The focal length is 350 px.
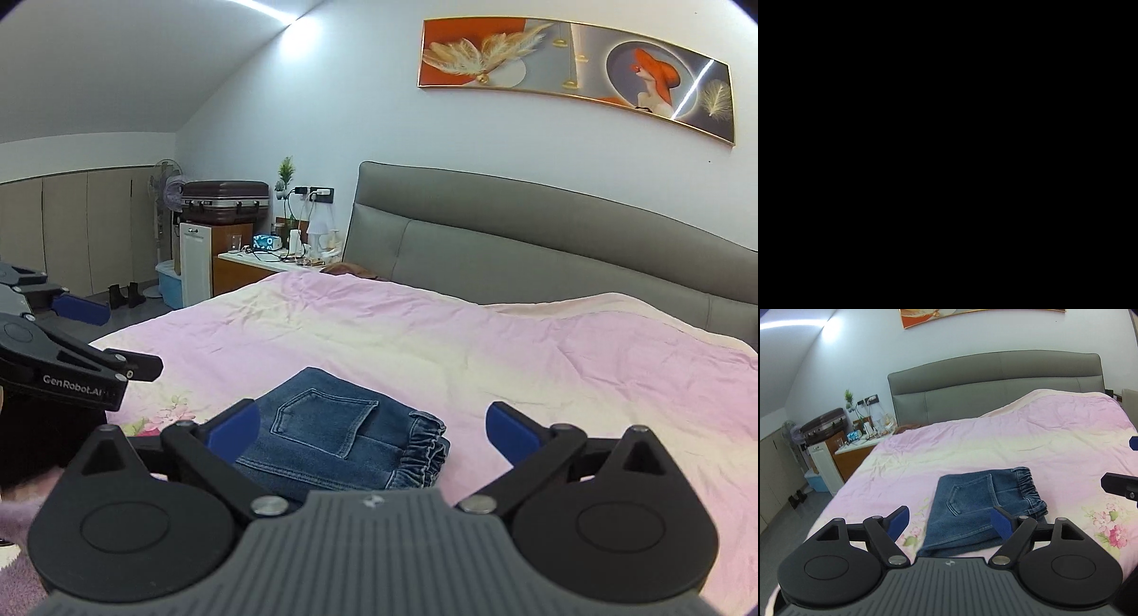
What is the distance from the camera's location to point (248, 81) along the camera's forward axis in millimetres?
2416

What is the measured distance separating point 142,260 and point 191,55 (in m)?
2.23

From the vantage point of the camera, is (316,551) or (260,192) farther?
(260,192)

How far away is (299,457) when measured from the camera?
468mm

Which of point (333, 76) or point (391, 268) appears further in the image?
point (333, 76)

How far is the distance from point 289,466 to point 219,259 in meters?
1.98

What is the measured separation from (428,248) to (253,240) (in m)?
1.32

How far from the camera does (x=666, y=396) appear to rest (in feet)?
2.14

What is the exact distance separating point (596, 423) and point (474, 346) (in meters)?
0.38

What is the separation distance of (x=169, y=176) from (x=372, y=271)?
8.833 ft

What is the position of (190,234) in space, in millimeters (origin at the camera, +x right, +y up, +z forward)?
(-1322, 620, 2266)

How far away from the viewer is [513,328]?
100.7 cm

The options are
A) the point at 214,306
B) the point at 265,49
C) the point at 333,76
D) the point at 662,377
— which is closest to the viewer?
the point at 662,377

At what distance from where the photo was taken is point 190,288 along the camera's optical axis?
7.865 ft

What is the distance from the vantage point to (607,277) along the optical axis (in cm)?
113.9

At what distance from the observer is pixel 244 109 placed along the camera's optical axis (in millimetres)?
2493

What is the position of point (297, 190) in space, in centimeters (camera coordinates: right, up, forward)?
(-51.5, 87.5, 222.9)

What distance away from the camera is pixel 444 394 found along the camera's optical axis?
0.70 meters

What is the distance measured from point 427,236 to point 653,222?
3.279ft

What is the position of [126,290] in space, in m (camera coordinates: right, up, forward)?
(-2.775, 0.335, 3.289)

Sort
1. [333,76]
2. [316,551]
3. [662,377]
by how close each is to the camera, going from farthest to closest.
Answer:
[333,76] → [662,377] → [316,551]

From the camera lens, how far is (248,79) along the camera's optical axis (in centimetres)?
241.1
